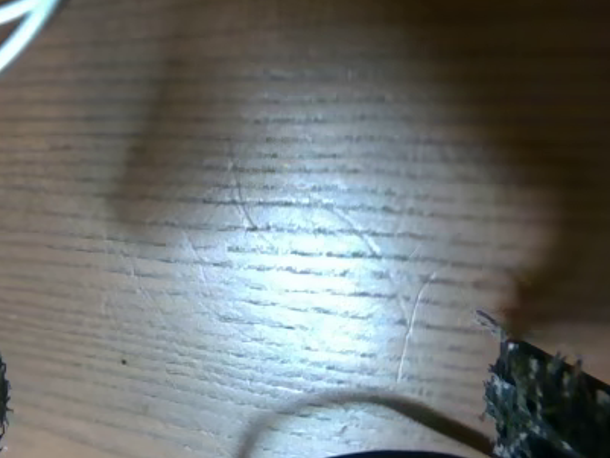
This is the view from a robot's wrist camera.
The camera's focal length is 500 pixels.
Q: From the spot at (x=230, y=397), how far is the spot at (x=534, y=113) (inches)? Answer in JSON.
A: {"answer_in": 4.0}
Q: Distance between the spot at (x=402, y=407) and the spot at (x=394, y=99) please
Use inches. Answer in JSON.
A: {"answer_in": 3.0}
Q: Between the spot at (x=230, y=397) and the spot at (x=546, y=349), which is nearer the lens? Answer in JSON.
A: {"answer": "spot at (x=546, y=349)"}
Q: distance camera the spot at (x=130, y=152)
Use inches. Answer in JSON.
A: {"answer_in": 4.2}
